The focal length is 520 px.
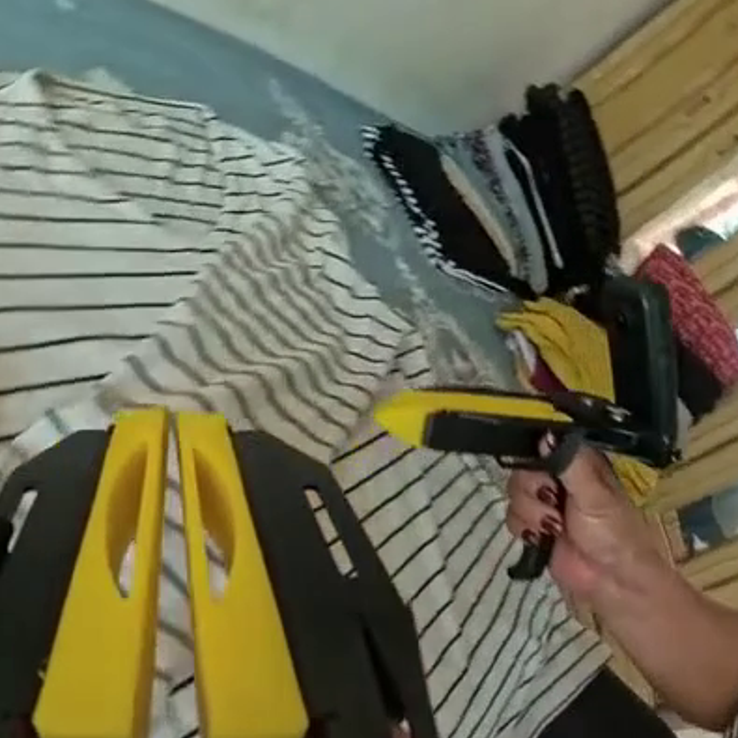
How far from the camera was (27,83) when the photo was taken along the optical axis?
0.32 m

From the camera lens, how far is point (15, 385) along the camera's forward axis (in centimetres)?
21.4

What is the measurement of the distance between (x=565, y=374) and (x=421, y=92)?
30.63 inches

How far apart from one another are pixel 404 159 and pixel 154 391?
776 millimetres

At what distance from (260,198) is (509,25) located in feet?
3.46

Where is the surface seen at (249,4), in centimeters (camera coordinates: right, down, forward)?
(-14.5, -60.8, 75.8)

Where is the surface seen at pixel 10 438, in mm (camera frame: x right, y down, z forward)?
(-161, 29, 198)

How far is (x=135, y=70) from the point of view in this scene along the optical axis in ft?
1.56

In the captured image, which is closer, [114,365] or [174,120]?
[114,365]

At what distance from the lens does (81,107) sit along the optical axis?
0.37 m

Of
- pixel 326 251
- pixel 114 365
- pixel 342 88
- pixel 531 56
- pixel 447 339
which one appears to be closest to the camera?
pixel 114 365

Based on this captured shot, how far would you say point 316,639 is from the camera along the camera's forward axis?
0.07m

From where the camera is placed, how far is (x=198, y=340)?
330mm

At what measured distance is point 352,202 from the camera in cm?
71.4

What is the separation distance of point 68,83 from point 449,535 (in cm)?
52.1

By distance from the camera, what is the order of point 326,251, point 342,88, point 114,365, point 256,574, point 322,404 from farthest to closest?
point 342,88 → point 326,251 → point 322,404 → point 114,365 → point 256,574

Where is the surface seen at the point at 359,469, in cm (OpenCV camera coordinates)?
(-0.5, 7.5, 40.1)

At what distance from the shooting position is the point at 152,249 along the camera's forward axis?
0.34 m

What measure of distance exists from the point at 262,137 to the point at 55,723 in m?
0.66

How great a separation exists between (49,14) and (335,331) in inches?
17.71

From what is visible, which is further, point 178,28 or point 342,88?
point 342,88

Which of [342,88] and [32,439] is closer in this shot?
[32,439]

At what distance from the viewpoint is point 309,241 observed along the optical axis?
52.8 cm
